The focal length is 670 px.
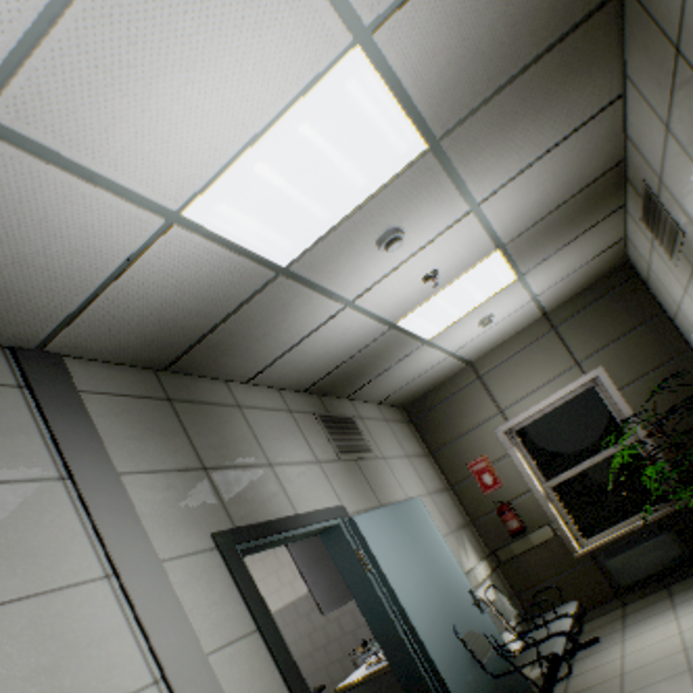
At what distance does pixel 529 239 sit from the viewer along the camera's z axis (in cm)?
563

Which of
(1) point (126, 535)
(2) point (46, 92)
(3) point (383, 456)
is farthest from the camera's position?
(3) point (383, 456)

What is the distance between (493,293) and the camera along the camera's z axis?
6398 millimetres

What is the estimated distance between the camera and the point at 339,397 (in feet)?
22.2

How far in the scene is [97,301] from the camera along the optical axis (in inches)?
123

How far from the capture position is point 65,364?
10.8 feet

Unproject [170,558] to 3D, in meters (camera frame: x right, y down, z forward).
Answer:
(-0.86, 1.03, 3.06)

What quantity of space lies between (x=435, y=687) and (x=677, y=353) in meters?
4.84

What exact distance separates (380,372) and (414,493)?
1352 millimetres

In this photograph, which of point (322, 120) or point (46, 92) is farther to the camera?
point (322, 120)

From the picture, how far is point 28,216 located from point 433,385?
21.1 ft

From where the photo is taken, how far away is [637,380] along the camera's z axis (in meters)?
7.76

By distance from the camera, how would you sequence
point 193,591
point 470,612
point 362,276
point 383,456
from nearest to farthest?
point 193,591, point 362,276, point 470,612, point 383,456

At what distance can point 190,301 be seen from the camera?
3596 mm

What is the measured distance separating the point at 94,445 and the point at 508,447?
19.7ft

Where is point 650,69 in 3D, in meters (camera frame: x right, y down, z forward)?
(1.47, -1.31, 3.76)

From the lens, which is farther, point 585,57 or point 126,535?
point 585,57

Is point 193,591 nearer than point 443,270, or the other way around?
point 193,591

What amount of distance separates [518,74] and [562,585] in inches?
238

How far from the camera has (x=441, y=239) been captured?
4.70m

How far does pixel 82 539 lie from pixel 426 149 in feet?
8.33

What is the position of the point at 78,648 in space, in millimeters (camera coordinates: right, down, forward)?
(-1014, 1136, 2285)

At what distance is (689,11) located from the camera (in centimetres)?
297
